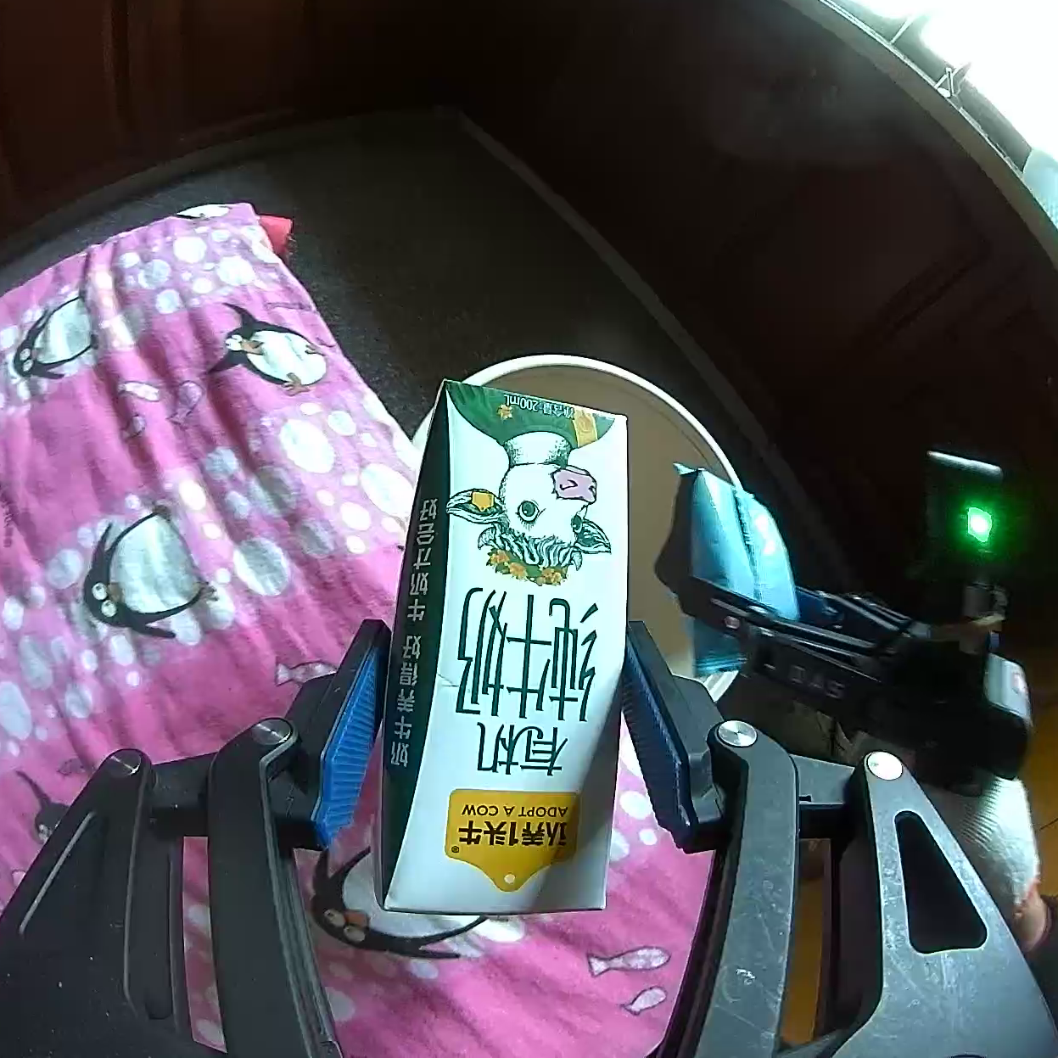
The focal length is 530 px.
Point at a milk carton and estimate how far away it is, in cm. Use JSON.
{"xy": [512, 600], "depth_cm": 10.3}
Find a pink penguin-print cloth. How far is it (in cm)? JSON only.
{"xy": [125, 508], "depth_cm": 16.5}
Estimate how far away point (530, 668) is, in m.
0.10
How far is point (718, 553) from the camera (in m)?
0.22
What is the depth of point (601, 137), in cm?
89.5
